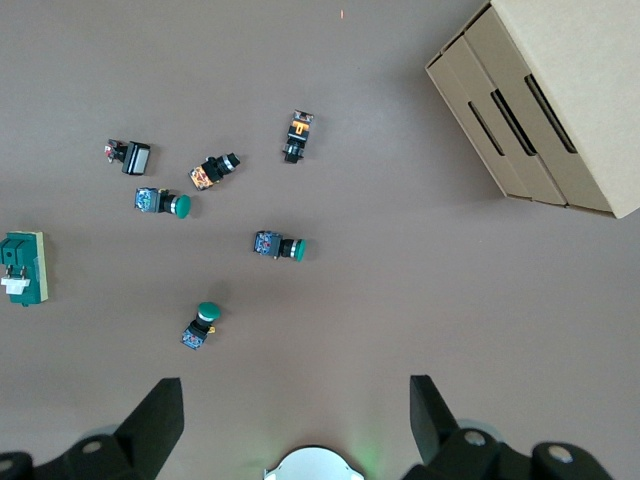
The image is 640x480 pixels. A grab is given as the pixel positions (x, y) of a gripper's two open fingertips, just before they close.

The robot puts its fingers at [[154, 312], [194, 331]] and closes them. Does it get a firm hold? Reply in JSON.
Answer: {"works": false, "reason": "finger_hits_object"}

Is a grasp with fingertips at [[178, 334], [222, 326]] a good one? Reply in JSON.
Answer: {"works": true}

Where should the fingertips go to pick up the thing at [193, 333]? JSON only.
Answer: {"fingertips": [[189, 314], [219, 331]]}

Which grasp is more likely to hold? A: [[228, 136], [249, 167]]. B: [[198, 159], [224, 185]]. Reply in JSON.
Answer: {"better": "B", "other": "slips"}

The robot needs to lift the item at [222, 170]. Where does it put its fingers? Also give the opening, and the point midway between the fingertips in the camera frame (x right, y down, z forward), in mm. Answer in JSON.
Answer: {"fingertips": [[205, 153], [228, 183]], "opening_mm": 58, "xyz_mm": [-168, -116, 615]}

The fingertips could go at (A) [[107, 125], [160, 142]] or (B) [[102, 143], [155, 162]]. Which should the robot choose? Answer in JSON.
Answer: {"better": "B", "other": "slips"}

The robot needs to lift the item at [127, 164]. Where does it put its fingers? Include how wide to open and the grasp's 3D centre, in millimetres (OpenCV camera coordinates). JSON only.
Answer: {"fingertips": [[127, 136], [129, 179]], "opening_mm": 68, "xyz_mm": [-308, -133, 613]}

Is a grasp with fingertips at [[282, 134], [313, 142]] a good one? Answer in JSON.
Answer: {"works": true}

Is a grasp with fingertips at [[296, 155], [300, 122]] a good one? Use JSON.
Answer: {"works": false, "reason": "too_narrow"}

